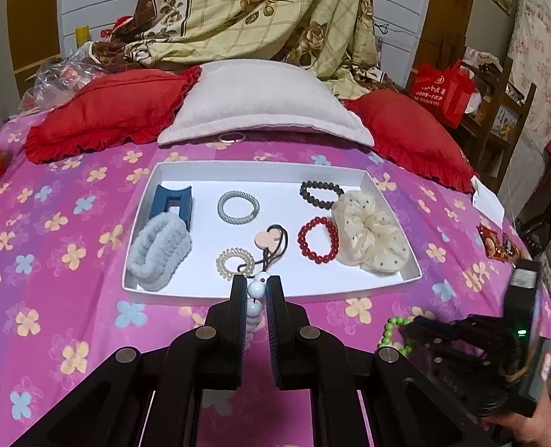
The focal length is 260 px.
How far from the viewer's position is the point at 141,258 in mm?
225

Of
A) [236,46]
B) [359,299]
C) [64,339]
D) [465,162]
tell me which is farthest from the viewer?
[236,46]

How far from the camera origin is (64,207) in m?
0.296

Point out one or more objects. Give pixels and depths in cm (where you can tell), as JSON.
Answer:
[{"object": "woven grey hair tie", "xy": [237, 207]}, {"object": "pale plush pillow", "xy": [262, 104], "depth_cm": 43.9}, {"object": "clear coiled tie", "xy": [235, 263]}, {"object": "fluffy grey band", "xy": [159, 252]}, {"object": "hard blue hair clip", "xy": [172, 200], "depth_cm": 32.0}, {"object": "shallow white rectangular tray", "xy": [392, 283]}]

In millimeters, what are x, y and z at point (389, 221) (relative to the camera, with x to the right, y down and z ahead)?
(161, -2, 340)

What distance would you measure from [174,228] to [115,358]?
202 millimetres

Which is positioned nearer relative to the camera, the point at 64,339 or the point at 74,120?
the point at 64,339

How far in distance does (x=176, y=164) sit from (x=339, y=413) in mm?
366

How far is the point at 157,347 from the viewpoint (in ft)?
0.682

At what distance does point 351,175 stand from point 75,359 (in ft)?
1.504

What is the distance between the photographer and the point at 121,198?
32.6 cm

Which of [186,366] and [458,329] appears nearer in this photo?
[186,366]

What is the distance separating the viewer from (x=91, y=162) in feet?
1.224

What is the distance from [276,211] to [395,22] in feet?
4.098

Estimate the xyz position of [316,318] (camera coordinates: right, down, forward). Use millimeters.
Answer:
(45, 101, 259)

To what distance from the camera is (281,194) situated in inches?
15.02

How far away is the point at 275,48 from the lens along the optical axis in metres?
0.780

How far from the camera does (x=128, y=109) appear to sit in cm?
41.0
